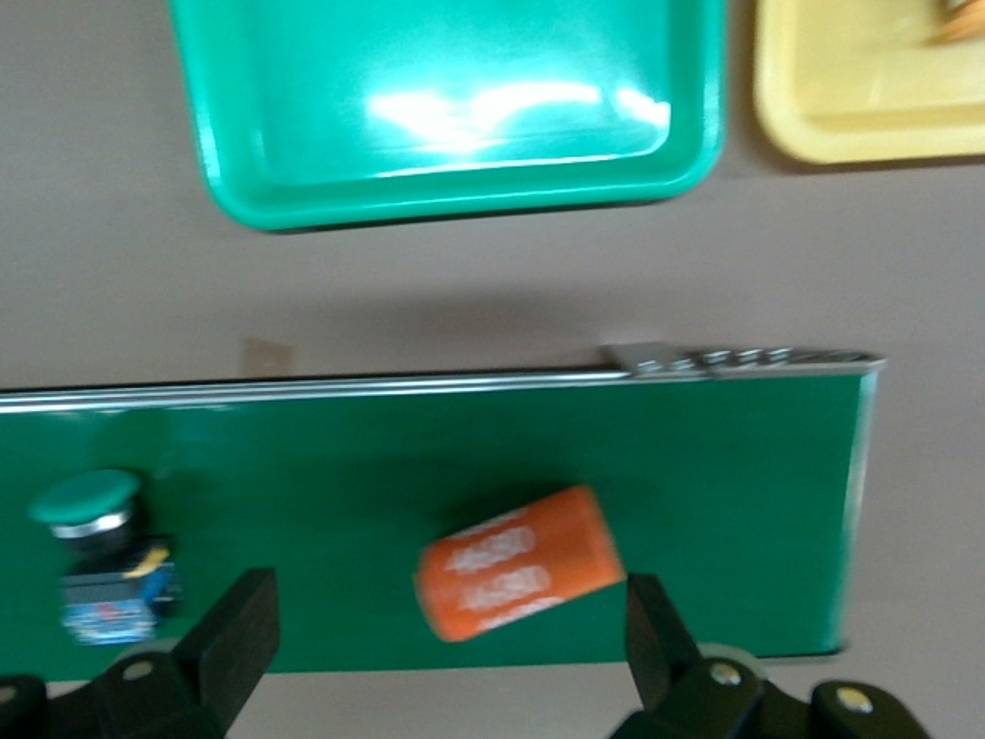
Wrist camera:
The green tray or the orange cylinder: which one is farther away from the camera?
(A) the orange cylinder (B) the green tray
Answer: B
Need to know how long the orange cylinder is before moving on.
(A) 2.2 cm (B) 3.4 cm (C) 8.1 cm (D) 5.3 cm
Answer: C
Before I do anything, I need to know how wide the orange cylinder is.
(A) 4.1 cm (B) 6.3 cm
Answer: A
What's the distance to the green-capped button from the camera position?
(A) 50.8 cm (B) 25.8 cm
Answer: B
